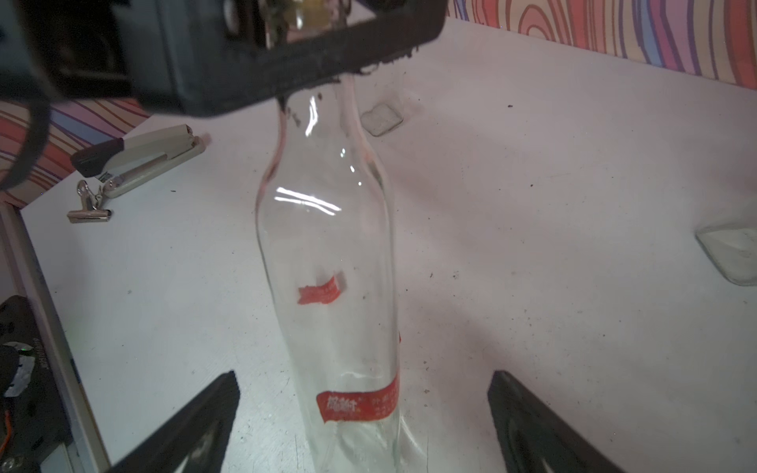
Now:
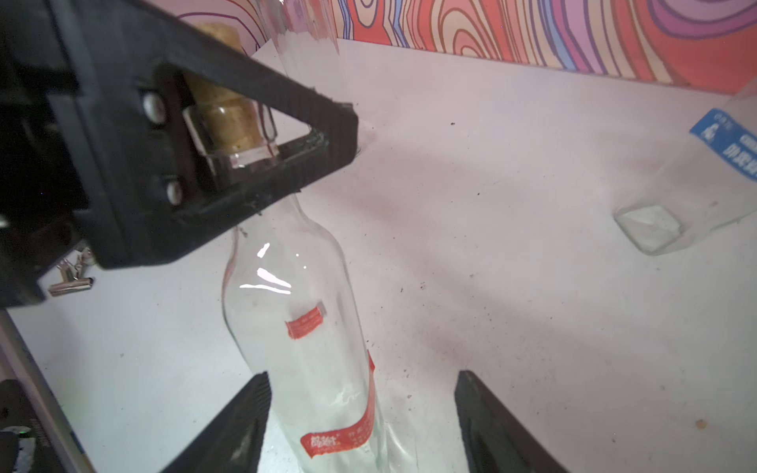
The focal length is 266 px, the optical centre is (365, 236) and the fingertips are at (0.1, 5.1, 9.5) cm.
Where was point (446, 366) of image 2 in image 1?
[473, 366]
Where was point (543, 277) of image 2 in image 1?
[599, 288]
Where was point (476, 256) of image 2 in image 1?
[521, 253]
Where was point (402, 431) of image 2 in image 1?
[415, 426]
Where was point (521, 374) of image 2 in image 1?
[561, 391]
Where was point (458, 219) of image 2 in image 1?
[505, 209]
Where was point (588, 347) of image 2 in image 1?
[645, 377]
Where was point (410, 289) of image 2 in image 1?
[441, 275]
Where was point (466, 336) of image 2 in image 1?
[500, 338]
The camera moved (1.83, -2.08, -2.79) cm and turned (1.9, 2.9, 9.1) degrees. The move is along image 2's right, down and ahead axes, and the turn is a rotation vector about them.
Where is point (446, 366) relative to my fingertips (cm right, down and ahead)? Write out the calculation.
Same point in image 1: (473, 366)
Lens distortion: small
Without the rotation = (473, 366) rotated by (-1.9, -2.9, -9.1) degrees = (479, 356)
Shift in x = 479 - 446 = 33 px
Pixels from centre = 479 - 365 = 114 px
Depth = (focal length · move right - pixels from centre · move ahead) / shift = (266 · 1.83 - 114 · (-2.79)) / 33 = (486.78 - (-318.06)) / 33 = 804.84 / 33 = 24.4 cm
Right of the camera ≈ 7.5 cm
Down from the camera ≈ 11.2 cm
From the fingertips = (right, down, depth) - fingertips = (7.5, 11.2, 24.4) - (0.1, 5.1, 9.5) = (7.4, 6.1, 14.9) cm
Between the fingers? no
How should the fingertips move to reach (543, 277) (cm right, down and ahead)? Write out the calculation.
Same point in image 1: (599, 288)
Lens distortion: small
Without the rotation = (599, 288) rotated by (-1.9, -2.9, -9.1) degrees = (583, 259)
Shift in x = 583 - 543 = 40 px
Pixels from centre = 583 - 365 = 218 px
Depth = (focal length · move right - pixels from centre · move ahead) / shift = (266 · 1.83 - 218 · (-2.79)) / 40 = (486.78 - (-608.22)) / 40 = 1095 / 40 = 27.4 cm
Right of the camera ≈ 18.4 cm
Down from the camera ≈ 4.0 cm
From the fingertips = (right, down, depth) - fingertips = (18.4, 4.0, 27.4) - (0.1, 5.1, 9.5) = (18.3, -1.1, 17.9) cm
Between the fingers? no
